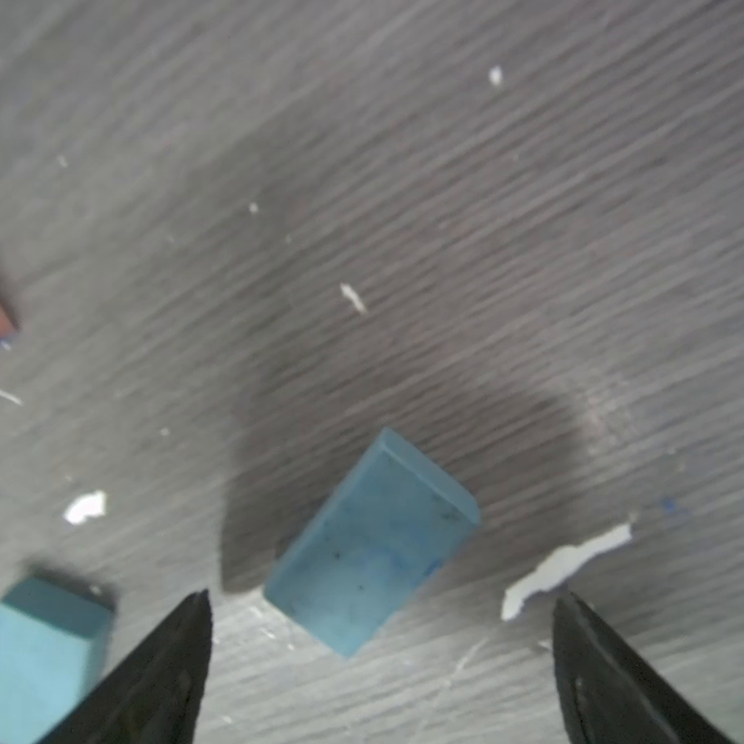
Q: What is the fingertip distance to the blue eraser at (398, 518)?
A: ~2.8 cm
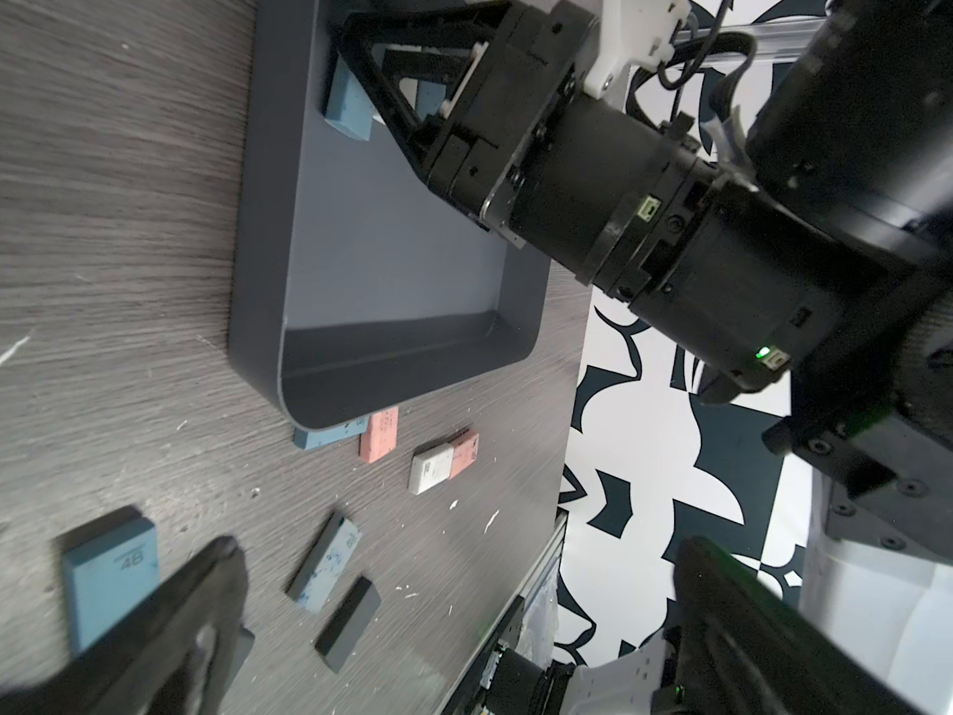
Q: What is the fingertip distance to the dark grey eraser at (356, 611)?
A: ~23.4 cm
